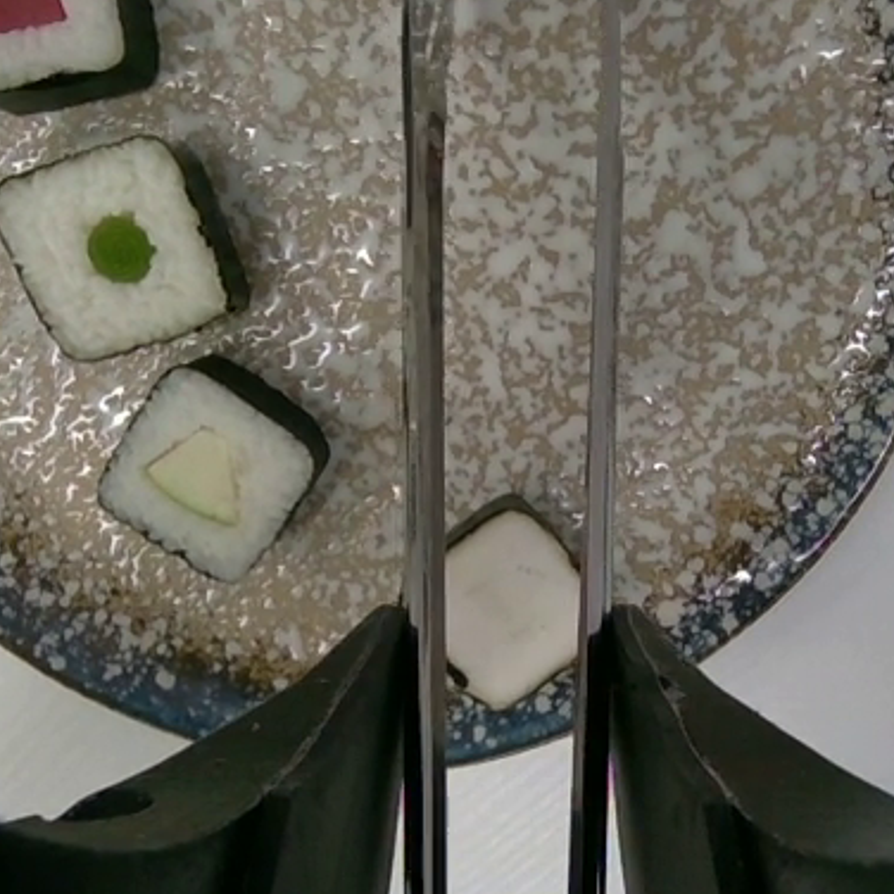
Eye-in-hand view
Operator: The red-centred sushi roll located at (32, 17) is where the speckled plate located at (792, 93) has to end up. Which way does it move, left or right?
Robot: left
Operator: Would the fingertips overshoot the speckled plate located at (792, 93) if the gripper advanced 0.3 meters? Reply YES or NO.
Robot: YES
